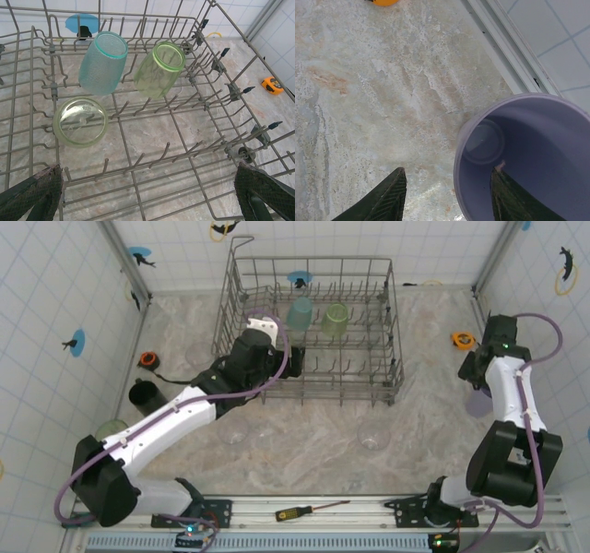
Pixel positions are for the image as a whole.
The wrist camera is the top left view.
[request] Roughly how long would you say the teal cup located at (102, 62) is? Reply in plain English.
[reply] The actual length of the teal cup located at (102, 62) is close to 0.115 m.
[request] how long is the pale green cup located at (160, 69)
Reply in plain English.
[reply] The longest measurement of the pale green cup located at (160, 69) is around 0.114 m.
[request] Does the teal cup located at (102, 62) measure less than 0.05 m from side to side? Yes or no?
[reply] No
